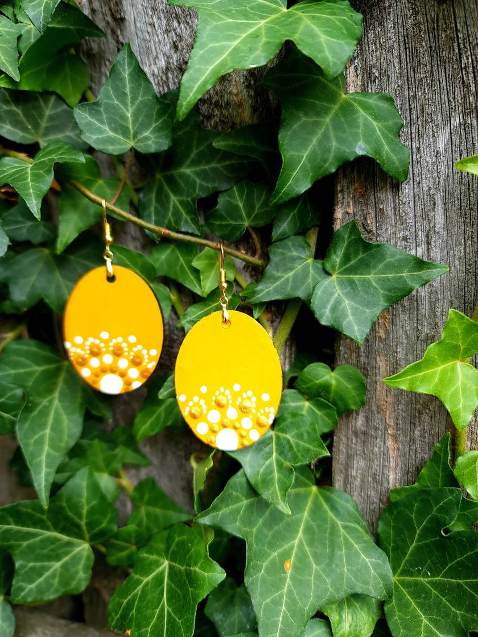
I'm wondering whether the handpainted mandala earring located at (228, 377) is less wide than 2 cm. no
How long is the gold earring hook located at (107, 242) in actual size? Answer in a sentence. It's about 2.5 cm long.
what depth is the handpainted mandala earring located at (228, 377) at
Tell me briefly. 19.6 cm from the camera.
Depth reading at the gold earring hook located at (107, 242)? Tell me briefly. Close to 21.2 cm.
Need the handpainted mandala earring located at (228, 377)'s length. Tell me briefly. 6.0 cm, roughly.
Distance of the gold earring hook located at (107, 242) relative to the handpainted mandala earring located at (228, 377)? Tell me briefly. 5.8 cm or so.
